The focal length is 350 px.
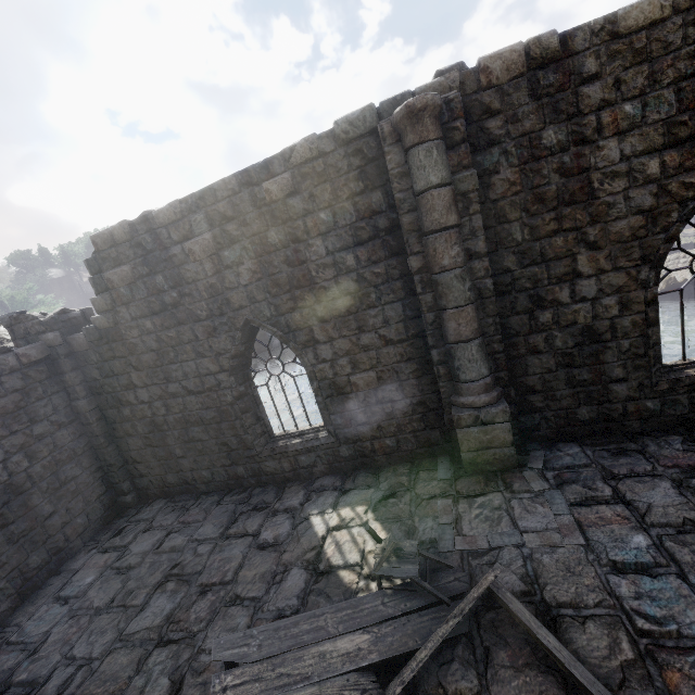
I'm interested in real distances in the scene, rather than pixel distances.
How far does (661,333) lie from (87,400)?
29.7 metres

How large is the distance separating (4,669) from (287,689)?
228 inches

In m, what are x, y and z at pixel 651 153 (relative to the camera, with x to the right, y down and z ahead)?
(4.68, -2.99, 5.36)

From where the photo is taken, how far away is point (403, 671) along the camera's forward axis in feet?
11.5

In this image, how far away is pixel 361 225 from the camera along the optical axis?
6496 mm

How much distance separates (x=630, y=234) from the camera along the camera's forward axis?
573 centimetres

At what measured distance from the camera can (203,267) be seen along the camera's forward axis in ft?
24.0

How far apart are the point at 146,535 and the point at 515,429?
8684 mm

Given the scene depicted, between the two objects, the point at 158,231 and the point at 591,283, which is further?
the point at 158,231

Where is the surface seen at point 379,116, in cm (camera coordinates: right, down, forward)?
(54, -387, 582)

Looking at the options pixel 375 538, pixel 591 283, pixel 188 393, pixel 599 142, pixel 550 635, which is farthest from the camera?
pixel 188 393

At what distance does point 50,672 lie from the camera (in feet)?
18.3

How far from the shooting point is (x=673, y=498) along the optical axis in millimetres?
5168

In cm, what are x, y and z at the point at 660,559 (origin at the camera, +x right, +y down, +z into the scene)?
(400, 271, 443)

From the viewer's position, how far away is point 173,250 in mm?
7320

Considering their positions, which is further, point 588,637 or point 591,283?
point 591,283

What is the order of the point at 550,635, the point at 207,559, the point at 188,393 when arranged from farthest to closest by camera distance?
the point at 188,393, the point at 207,559, the point at 550,635

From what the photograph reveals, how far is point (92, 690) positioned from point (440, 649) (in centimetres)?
514

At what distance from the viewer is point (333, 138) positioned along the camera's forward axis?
239 inches

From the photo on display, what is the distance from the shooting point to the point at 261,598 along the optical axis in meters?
5.73

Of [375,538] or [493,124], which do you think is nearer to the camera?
[375,538]

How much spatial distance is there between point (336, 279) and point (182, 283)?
11.2 feet

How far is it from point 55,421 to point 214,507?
440 cm
